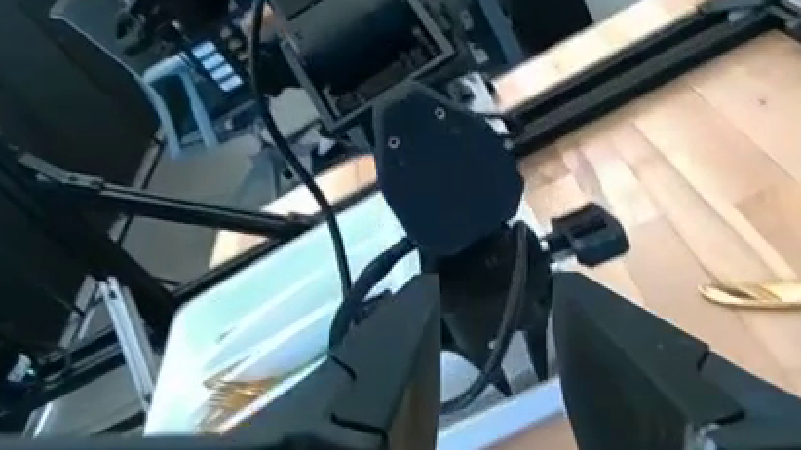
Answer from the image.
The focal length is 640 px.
- the gold blade near 800,295 lateral position vs fingertips (millimetres; count right as positive): 222
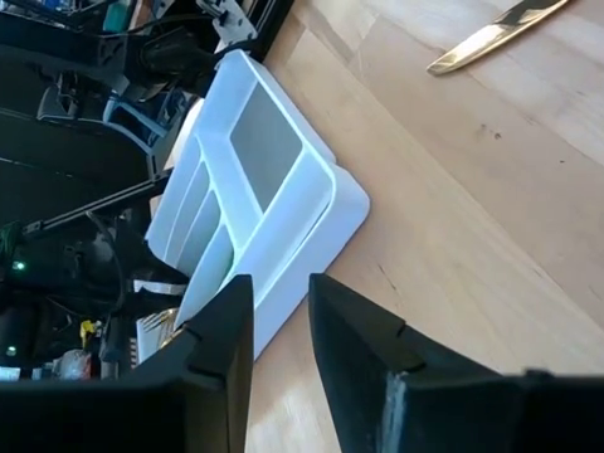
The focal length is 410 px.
- the gold blade near 525,20 lateral position vs fingertips (millimetres; use signs: + is right): 145
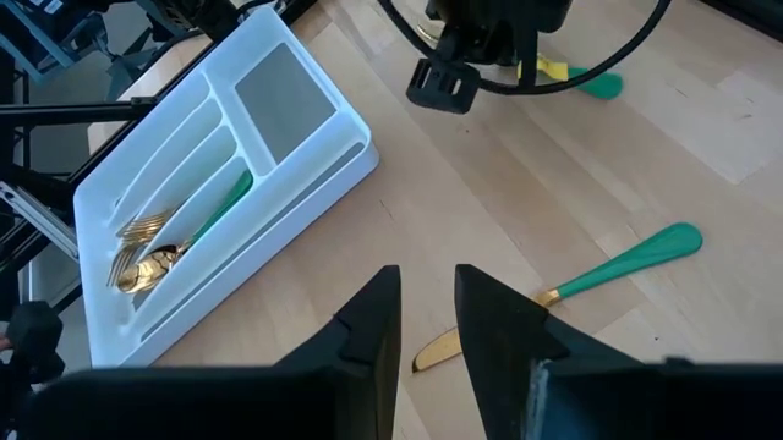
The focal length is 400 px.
- the green handle near 675,242 lateral position vs fingertips (millimetres; use signs: + is right): 187
